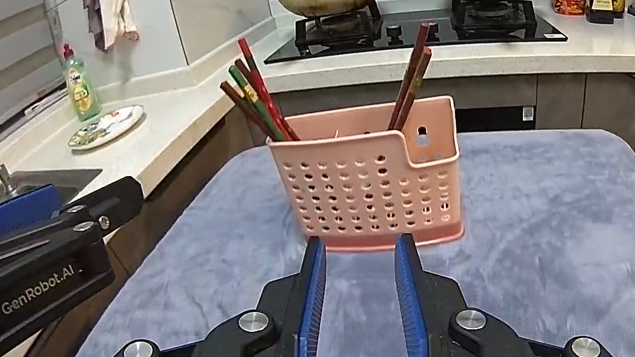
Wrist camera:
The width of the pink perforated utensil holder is 18 centimetres.
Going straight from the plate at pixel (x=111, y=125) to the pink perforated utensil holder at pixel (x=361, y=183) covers 67 centimetres.
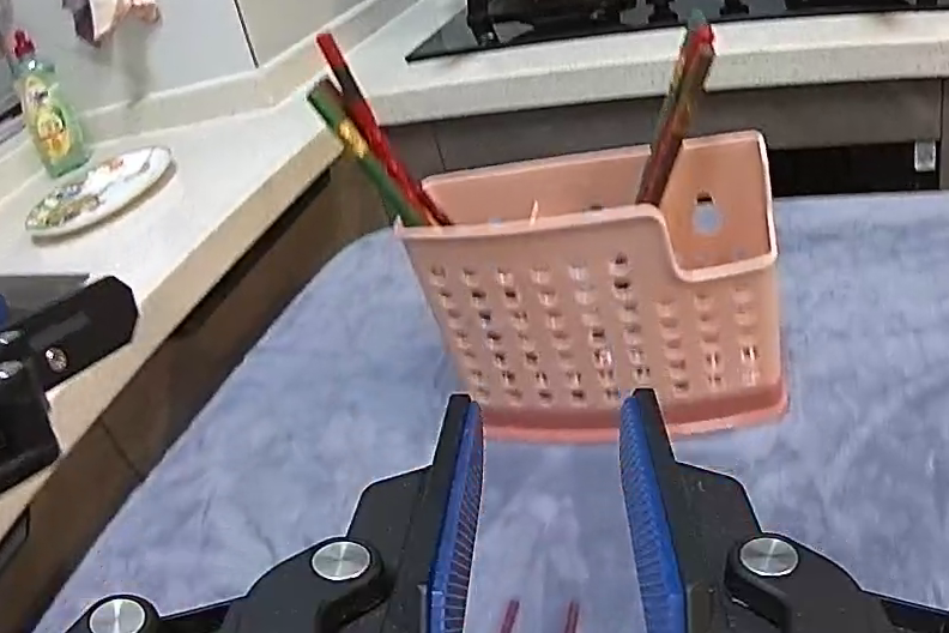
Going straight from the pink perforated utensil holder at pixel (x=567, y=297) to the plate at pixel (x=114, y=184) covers 68 centimetres.
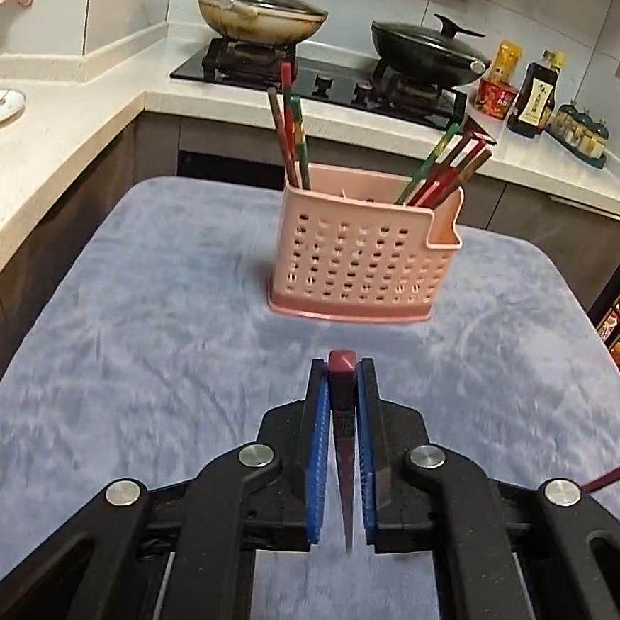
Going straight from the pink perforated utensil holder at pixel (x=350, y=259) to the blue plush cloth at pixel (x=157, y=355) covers 21 centimetres.
